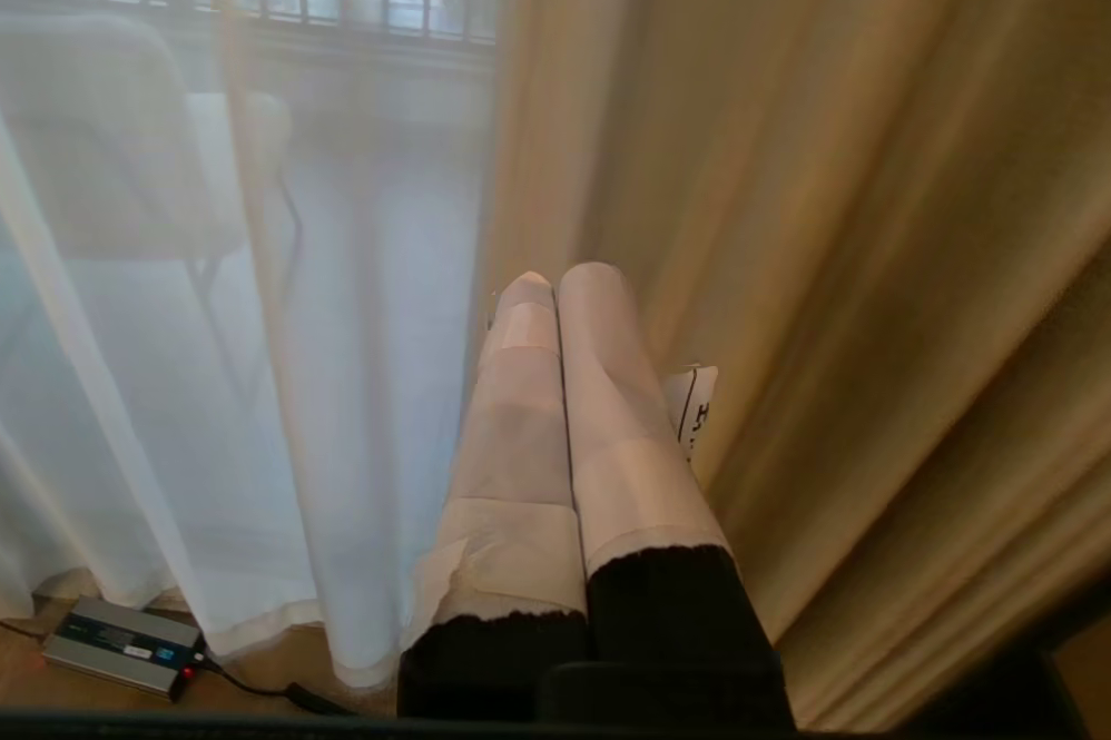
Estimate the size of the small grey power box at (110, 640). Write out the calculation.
Real size ~ 23.0 cm
Edge pixels: (60, 625), (194, 667)
Size in the image = sqrt((194 - 60)**2 + (667 - 625)**2) = 140 px
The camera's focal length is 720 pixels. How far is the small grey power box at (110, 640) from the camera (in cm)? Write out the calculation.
Depth = focal length * real size / size in the image = 720 * 23.0 / 140 = 118.3 cm
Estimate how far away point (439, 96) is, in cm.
51.0
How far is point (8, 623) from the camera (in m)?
1.141
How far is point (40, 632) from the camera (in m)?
1.134
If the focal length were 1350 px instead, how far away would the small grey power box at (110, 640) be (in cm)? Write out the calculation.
Depth = focal length * real size / size in the image = 1350 * 23.0 / 140 = 221.8 cm
